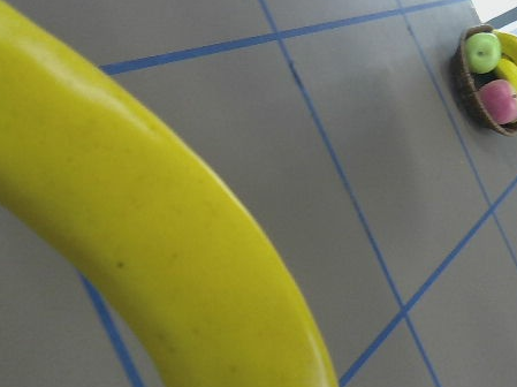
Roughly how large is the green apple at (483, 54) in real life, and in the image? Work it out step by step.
Actual span ≈ 7.8 cm
Edges: (483, 32), (483, 73)
Span in pixels = 73 - 32 = 41 px
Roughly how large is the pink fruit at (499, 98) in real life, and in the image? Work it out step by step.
Actual span ≈ 8.6 cm
Edges: (491, 81), (511, 121)
Span in pixels = √((511 - 491)² + (121 - 81)²) = 45 px
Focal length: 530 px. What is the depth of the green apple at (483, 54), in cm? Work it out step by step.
Distance from the camera = focal length × actual span / span in pixels = 530 × 7.8 / 41 = 100.8 cm
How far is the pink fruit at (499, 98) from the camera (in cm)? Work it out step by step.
Distance from the camera = focal length × actual span / span in pixels = 530 × 8.6 / 45 = 101.3 cm
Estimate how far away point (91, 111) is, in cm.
10.6
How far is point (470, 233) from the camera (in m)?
0.908
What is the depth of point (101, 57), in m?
0.498
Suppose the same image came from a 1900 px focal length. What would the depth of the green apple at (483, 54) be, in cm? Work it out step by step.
Distance from the camera = focal length × actual span / span in pixels = 1900 × 7.8 / 41 = 361.5 cm
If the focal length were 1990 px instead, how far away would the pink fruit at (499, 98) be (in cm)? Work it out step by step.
Distance from the camera = focal length × actual span / span in pixels = 1990 × 8.6 / 45 = 380.3 cm
